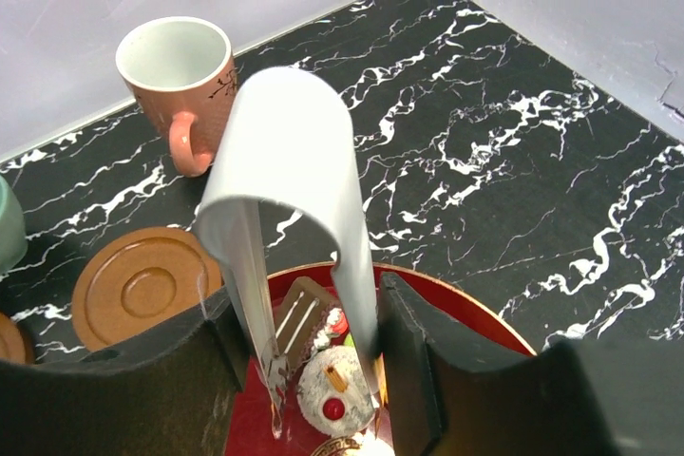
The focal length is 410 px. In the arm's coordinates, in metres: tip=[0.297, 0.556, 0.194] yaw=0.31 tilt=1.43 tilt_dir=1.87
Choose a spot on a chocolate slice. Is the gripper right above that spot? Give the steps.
Chocolate slice: at (302, 313)
Spot straight below the gripper: (321, 367)
Error right in the image: about -0.013 m
Error up in the image: about 0.035 m
Image right, in the arm's axes = (cos(yaw), sin(yaw)) = (cos(0.31), sin(0.31)) = (0.952, 0.305)
Image up, in the arm's axes = (-sin(yaw), cos(yaw)) = (-0.305, 0.952)
Move = error right * image right + error up * image up = -0.013 * (0.952, 0.305) + 0.035 * (-0.305, 0.952) = (-0.023, 0.029) m
Goal = tip + move = (0.297, 0.556) + (-0.023, 0.029) = (0.274, 0.585) m
Length of the move = sqrt((-0.023)^2 + 0.029^2) = 0.037 m
Lined up (within 0.02 m)? 0.037 >= 0.02, so no
